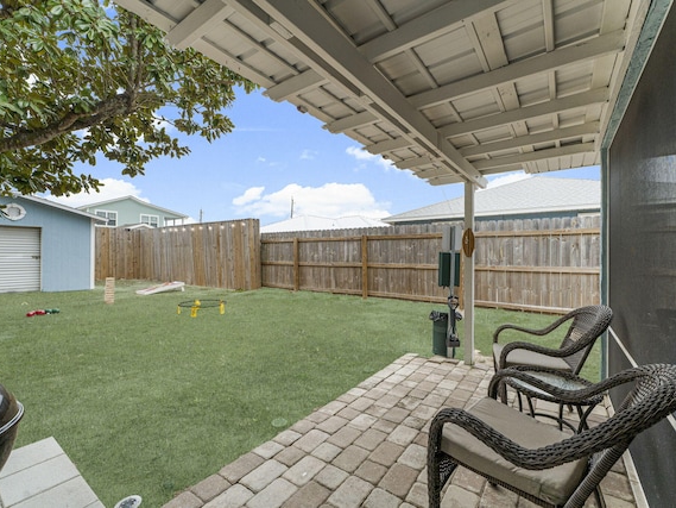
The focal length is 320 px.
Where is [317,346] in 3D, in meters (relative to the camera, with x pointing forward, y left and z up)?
(4.48, 0.28, -1.30)

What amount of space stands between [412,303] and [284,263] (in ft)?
14.7

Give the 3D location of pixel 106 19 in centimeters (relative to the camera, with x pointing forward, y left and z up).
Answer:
(272, 194, 196)

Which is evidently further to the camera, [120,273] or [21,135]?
[120,273]

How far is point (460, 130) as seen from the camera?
2668mm

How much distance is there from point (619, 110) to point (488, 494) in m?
2.59

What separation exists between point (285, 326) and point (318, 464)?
12.2 feet

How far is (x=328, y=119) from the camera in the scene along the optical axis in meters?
2.52

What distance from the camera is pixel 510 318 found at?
5979mm

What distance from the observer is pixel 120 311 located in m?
7.19

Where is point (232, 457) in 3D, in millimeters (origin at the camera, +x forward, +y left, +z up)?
(2114, 692, -1337)

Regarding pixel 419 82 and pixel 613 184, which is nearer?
pixel 419 82

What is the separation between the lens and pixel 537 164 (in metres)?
3.57

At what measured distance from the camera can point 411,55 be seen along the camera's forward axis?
1.74m

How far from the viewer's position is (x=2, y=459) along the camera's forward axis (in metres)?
1.26

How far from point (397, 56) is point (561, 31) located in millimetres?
811

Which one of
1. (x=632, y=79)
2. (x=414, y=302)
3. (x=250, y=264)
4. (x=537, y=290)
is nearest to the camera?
(x=632, y=79)

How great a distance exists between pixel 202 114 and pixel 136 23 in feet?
3.88

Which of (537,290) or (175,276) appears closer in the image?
(537,290)

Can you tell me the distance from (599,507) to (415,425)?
1161 mm

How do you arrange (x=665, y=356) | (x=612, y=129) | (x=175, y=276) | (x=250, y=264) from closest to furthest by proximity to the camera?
(x=665, y=356) → (x=612, y=129) → (x=250, y=264) → (x=175, y=276)

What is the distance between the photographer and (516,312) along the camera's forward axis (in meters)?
6.53

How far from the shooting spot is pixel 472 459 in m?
1.32
